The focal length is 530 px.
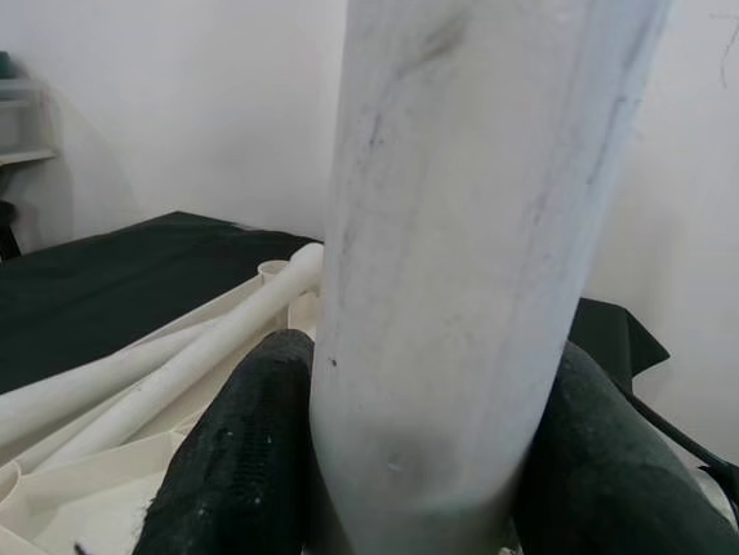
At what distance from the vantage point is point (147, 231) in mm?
834

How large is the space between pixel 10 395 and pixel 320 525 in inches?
14.41

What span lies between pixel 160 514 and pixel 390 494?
0.03m

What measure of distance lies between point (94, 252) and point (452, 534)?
0.83 m

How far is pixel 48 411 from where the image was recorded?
35.6 centimetres

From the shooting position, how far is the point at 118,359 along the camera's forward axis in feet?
1.34

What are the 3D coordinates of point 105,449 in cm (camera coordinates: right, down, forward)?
(-17.8, 11.6, 34.8)

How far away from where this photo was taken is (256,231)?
0.84 metres

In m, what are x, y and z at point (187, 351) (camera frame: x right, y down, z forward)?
(-0.146, 0.060, 0.421)

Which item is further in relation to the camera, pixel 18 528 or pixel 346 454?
pixel 18 528

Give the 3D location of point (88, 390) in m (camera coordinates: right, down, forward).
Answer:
(-0.206, 0.083, 0.380)

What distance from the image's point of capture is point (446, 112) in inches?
2.22

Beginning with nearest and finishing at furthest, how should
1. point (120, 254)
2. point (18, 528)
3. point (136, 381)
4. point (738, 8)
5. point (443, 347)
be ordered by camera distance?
point (443, 347) → point (18, 528) → point (136, 381) → point (738, 8) → point (120, 254)

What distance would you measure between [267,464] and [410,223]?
0.03 meters

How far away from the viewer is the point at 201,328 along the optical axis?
0.46 meters

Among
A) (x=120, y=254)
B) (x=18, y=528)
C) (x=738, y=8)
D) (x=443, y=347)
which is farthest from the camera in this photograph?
(x=120, y=254)

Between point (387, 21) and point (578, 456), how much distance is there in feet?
0.17

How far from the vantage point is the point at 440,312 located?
0.178 feet

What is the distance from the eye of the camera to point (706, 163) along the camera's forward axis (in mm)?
596

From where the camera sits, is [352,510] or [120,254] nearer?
[352,510]

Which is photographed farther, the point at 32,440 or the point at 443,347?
the point at 32,440

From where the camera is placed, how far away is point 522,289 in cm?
5.5

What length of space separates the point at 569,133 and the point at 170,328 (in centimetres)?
44.5
